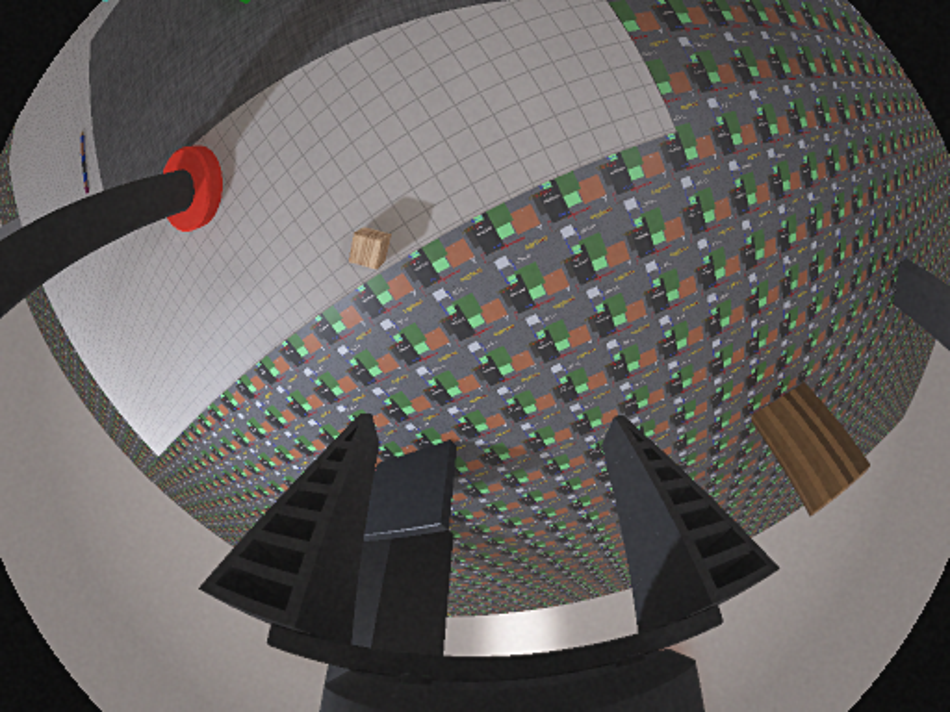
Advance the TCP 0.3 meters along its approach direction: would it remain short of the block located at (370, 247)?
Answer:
No.
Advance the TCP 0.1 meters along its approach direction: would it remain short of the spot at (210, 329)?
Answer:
Yes.
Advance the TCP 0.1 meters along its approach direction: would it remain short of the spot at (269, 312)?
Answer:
Yes.
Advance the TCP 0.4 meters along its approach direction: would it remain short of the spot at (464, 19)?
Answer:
No.
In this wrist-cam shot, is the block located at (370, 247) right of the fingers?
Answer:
No.
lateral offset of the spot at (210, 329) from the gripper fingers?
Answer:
331 millimeters left.
